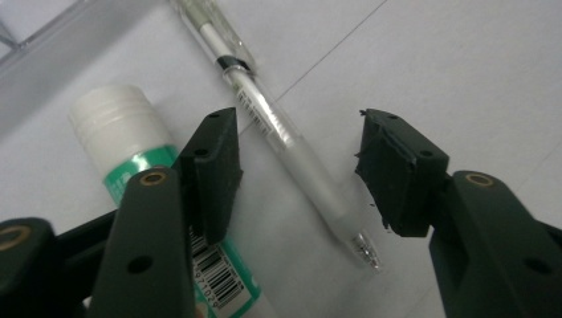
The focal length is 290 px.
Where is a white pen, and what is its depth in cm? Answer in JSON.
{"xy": [203, 19], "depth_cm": 11.7}
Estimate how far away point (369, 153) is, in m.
0.090
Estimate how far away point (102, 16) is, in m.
0.119
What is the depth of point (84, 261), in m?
0.060
